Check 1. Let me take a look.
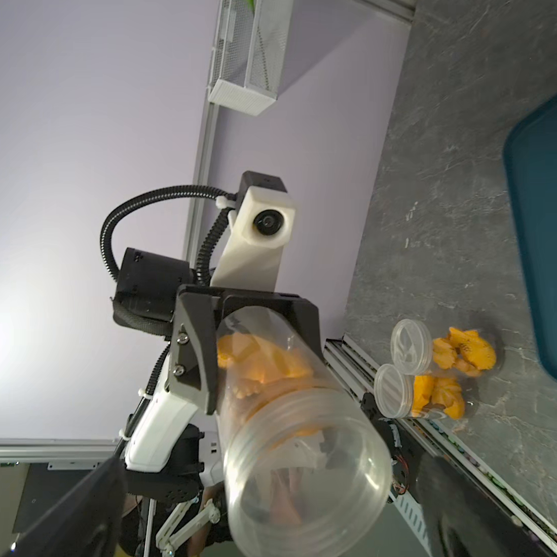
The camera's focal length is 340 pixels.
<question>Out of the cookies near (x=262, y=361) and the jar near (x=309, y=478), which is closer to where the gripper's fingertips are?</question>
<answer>the jar</answer>
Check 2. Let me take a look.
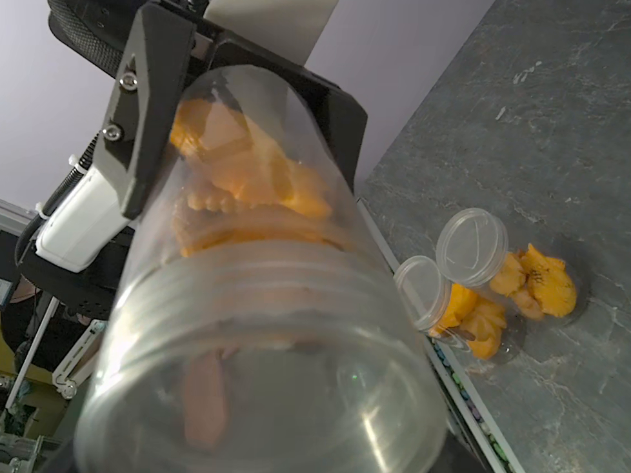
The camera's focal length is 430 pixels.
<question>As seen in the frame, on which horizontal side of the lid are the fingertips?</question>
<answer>left</answer>
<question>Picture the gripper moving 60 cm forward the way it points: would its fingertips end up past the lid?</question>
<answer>yes</answer>
